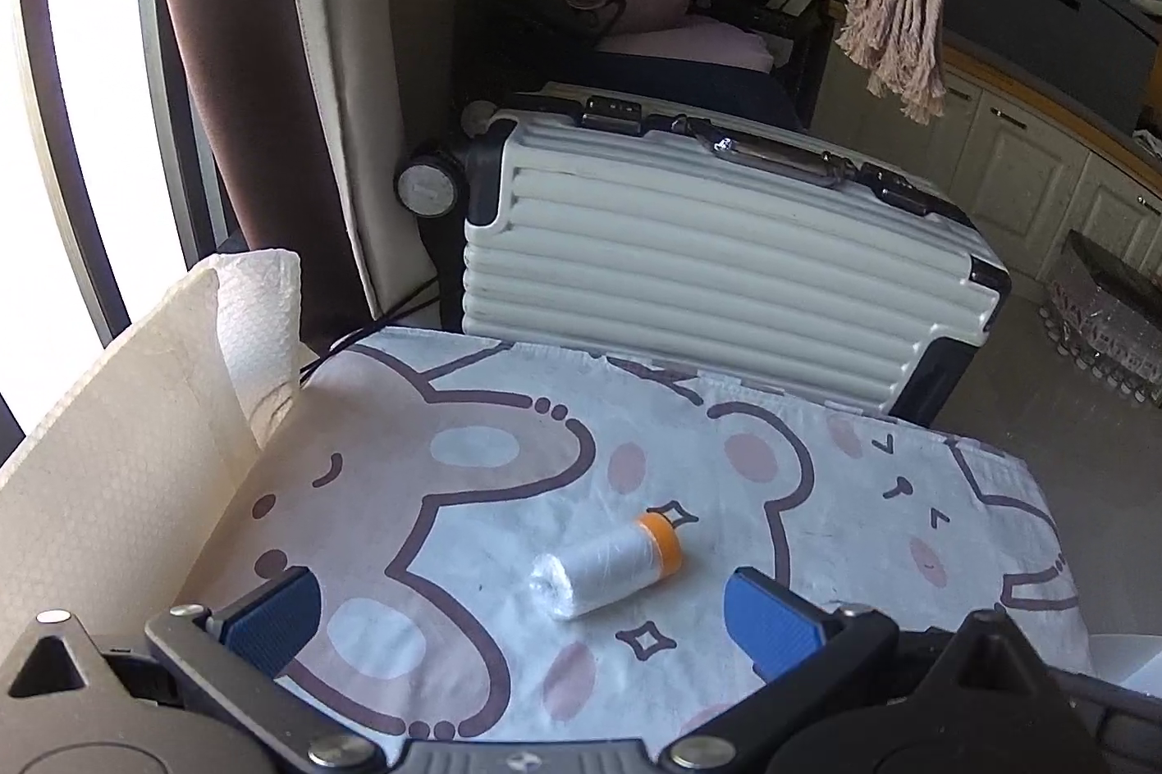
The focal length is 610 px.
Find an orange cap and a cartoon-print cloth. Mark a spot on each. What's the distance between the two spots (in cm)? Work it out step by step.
Orange cap: at (657, 525), depth ≈ 37.1 cm
Cartoon-print cloth: at (430, 462), depth ≈ 45.1 cm
Difference in the image plane ≈ 15.6 cm
Depth difference = 45.1 - 37.1 = 8.0 cm
Total distance = √(difference in the image plane² + depth difference²) = √(15.6² + 8.0²) = 17.5 cm
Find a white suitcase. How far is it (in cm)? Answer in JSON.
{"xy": [685, 237], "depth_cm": 44.7}
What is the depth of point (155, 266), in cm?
46.0
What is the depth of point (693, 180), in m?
0.415
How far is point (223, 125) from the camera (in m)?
0.369
